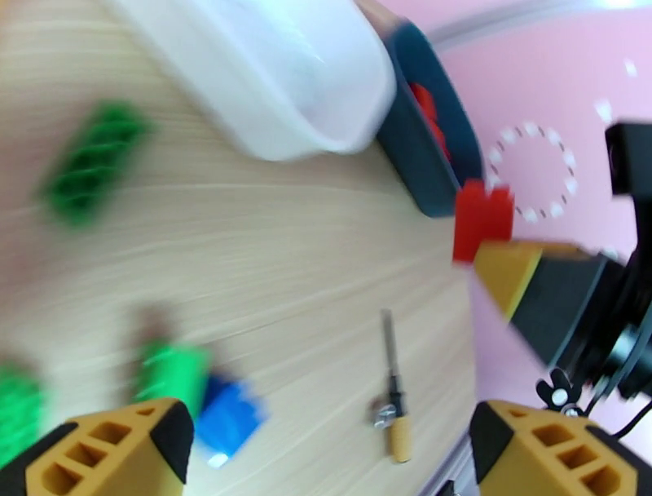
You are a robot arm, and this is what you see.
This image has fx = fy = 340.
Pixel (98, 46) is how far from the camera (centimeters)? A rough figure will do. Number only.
14

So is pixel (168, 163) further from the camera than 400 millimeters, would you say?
no

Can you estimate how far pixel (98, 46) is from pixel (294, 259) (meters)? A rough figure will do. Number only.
0.21

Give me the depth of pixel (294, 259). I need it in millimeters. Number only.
245

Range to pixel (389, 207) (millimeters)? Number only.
351

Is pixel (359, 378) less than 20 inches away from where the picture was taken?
yes

